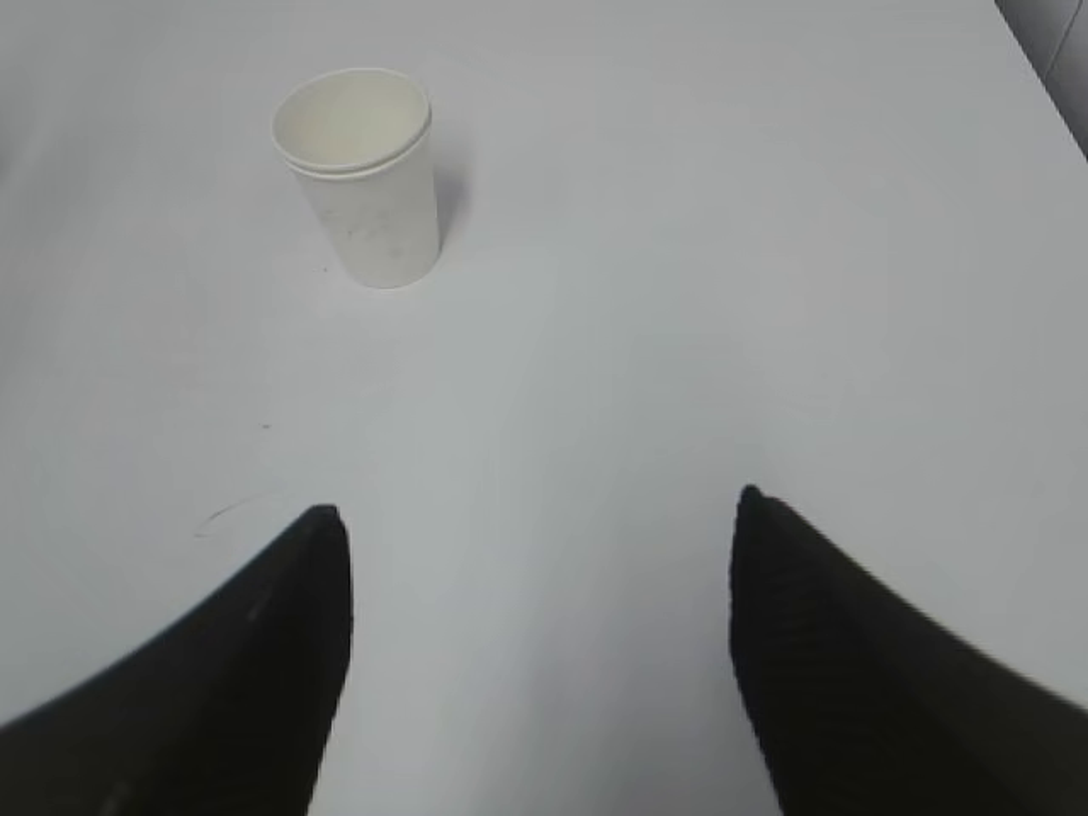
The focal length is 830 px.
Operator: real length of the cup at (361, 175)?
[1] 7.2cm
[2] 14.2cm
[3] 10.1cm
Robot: 3
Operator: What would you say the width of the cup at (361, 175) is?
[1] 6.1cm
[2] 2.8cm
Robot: 1
